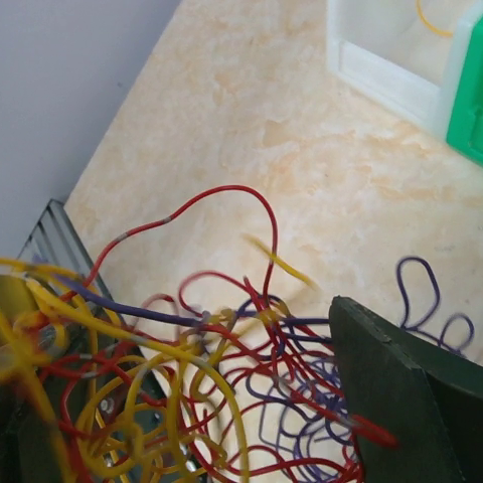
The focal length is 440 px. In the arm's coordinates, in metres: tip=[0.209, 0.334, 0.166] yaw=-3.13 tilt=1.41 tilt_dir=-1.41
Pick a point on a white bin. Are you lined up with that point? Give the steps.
White bin: at (387, 70)
Going straight down, the gripper lands at: (403, 372)
Gap right in the image ≈ 0.044 m (measured in the arm's xy plane; from this camera angle, the point appears left of the landing spot)
Gap up in the image ≈ 0.171 m
Image right, in the arm's axes = (cos(yaw), sin(yaw)) = (cos(-3.13), sin(-3.13)) = (-1.000, -0.012)
Image up, in the arm's axes = (-sin(yaw), cos(yaw)) = (0.012, -1.000)
Move = gap right × image right + gap up × image up = 0.044 × (-1.000, -0.012) + 0.171 × (0.012, -1.000) = (-0.042, -0.172) m
New position = tip + move = (0.209, 0.334) + (-0.042, -0.172) = (0.167, 0.162) m
Length of the move = √((-0.042)² + (-0.172)²) = 0.177 m
Lined up (within 0.02 m)? 0.177 ≥ 0.02, so no
